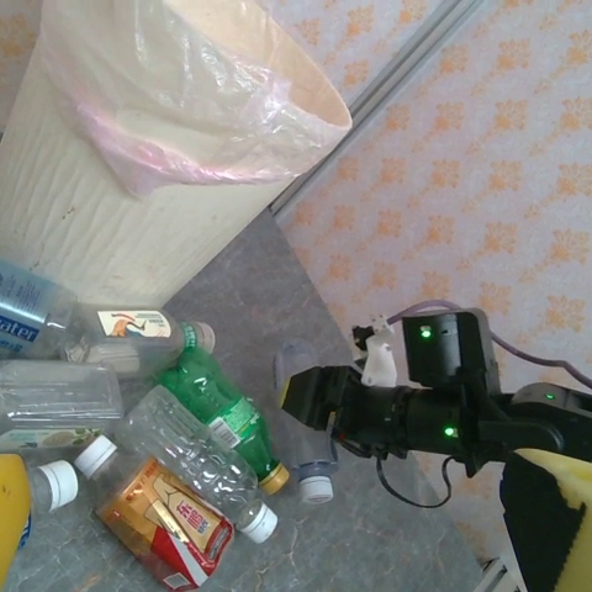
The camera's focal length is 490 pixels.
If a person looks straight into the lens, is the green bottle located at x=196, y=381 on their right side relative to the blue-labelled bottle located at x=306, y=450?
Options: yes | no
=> yes
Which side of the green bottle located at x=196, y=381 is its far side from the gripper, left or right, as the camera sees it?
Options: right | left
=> left
